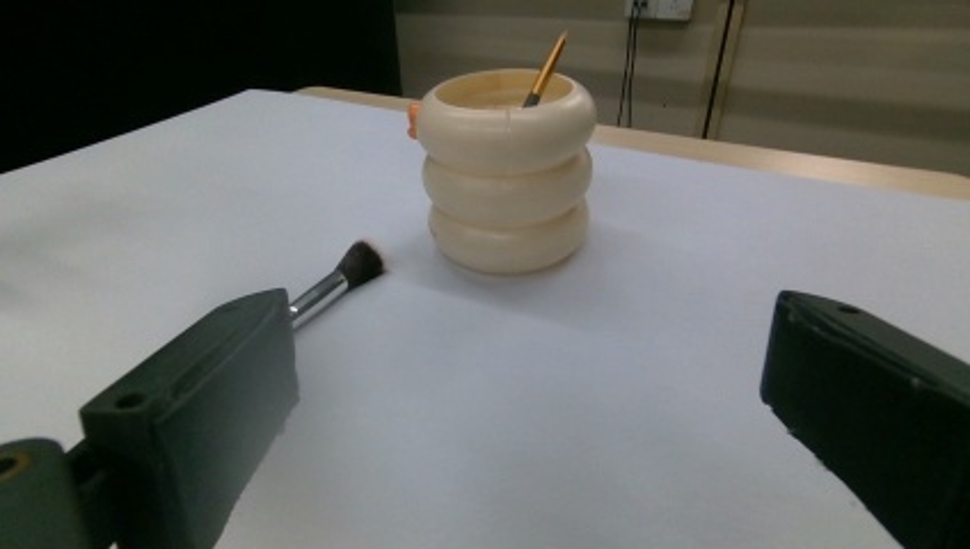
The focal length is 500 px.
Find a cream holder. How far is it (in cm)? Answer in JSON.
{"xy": [506, 174], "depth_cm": 25.9}
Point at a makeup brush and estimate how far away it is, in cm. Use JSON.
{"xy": [541, 83], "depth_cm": 29.2}
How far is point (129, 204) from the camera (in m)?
0.411
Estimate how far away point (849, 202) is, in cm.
34.7
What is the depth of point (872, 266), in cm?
28.9
